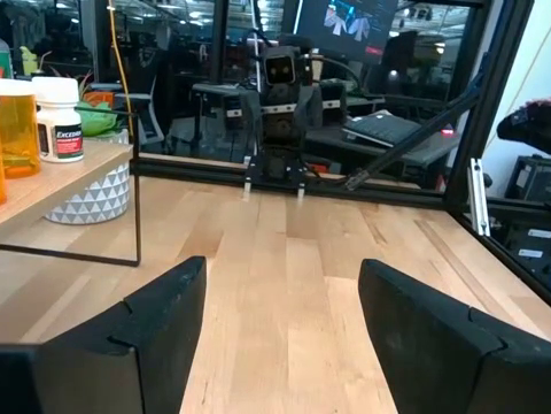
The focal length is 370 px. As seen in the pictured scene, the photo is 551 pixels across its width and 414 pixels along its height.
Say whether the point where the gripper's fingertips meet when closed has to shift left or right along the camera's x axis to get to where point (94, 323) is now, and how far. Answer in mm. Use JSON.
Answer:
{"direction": "left", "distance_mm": 36}

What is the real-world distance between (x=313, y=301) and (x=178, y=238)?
0.709ft

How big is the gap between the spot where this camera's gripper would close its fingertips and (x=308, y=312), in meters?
0.316

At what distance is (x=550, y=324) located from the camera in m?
0.442

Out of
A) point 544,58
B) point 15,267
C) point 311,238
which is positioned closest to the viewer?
point 15,267

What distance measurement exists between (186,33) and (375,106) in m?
2.089

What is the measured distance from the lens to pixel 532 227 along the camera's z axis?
77.4 cm

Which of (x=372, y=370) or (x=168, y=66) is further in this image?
(x=168, y=66)

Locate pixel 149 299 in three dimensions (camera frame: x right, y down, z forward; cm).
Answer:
(-2.6, 1.9, 7.5)

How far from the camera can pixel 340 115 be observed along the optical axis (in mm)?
580

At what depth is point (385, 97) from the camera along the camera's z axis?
1.361m

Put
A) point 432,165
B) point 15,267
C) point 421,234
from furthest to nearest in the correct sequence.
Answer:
1. point 432,165
2. point 421,234
3. point 15,267

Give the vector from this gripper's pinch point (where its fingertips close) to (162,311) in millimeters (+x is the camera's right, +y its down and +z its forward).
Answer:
(-25, 0, -38)

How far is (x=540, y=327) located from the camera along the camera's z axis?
43.7 cm

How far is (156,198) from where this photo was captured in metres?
0.655

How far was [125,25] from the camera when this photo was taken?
2749mm

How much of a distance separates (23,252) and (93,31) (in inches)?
119.75

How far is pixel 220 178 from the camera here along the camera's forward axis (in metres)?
0.773

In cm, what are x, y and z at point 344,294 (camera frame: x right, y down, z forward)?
(8.2, 10.5, 45.0)

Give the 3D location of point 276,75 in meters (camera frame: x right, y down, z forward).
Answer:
(0.000, -0.204, 0.580)

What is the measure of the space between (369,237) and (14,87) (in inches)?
20.18

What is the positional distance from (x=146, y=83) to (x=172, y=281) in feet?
10.328

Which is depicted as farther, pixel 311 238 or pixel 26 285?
pixel 311 238

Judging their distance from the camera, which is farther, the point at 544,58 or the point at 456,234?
the point at 544,58

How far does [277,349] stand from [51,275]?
0.266 metres

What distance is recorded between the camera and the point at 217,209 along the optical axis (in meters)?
0.646

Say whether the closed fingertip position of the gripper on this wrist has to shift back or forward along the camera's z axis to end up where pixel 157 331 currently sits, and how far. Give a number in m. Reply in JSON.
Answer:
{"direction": "back", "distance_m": 0.042}
